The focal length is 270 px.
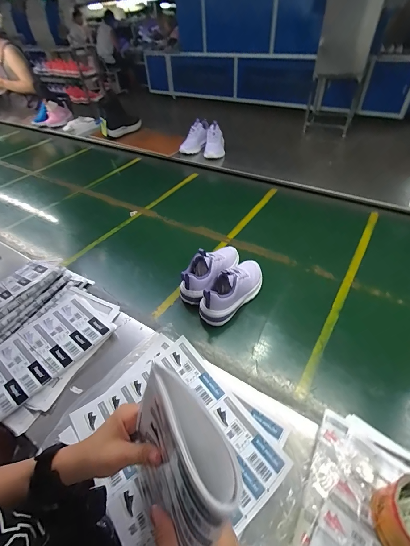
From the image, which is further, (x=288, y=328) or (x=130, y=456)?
(x=288, y=328)

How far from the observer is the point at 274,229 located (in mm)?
1298

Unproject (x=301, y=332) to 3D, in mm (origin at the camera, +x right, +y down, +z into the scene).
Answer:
(208, 129, 584)

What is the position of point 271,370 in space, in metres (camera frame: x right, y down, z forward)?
(0.130, 0.191, 0.528)

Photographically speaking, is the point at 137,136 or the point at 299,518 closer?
the point at 299,518

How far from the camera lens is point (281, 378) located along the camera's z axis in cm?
51.7

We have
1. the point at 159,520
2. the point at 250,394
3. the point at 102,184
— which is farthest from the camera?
the point at 102,184

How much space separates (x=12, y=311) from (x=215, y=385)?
44.6 centimetres

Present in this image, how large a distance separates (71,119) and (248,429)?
6.688ft

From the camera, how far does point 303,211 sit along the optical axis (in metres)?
1.24

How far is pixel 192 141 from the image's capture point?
1.27m

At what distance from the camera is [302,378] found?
0.52 meters

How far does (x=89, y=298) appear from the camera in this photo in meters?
0.64

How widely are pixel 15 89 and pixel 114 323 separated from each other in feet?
8.33

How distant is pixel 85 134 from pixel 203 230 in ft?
3.95

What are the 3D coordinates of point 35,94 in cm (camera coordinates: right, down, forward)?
(-133.9, -141.7, 214.1)

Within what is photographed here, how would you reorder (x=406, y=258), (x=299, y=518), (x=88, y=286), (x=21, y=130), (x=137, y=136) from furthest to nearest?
1. (x=21, y=130)
2. (x=137, y=136)
3. (x=406, y=258)
4. (x=88, y=286)
5. (x=299, y=518)

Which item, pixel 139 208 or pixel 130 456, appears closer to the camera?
pixel 130 456

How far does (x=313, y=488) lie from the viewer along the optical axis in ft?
1.19

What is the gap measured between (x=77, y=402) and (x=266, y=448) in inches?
12.59

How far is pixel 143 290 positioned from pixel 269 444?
1.596ft

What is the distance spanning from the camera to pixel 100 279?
2.443 feet

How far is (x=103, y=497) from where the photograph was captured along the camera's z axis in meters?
0.34
